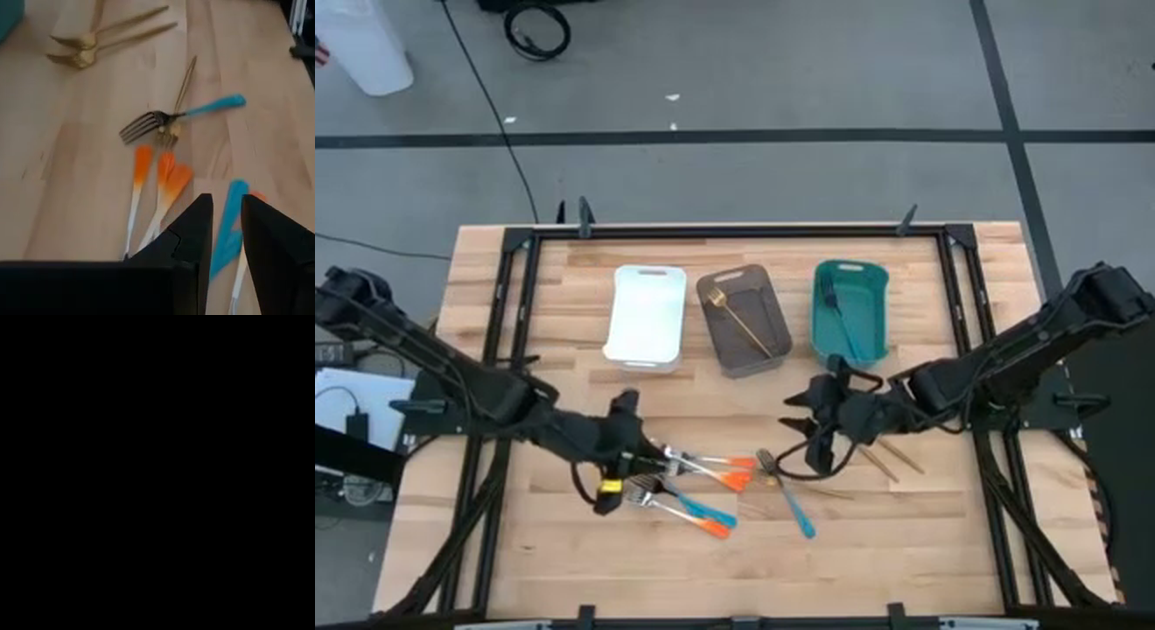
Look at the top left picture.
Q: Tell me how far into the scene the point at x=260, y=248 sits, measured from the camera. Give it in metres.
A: Maybe 0.077 m.
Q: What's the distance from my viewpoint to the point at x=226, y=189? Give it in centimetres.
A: I'd say 28.7 cm.
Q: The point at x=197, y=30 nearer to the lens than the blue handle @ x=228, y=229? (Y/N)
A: N
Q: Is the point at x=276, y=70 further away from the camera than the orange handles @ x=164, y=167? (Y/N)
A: Y
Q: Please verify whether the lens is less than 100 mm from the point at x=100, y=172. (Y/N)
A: N
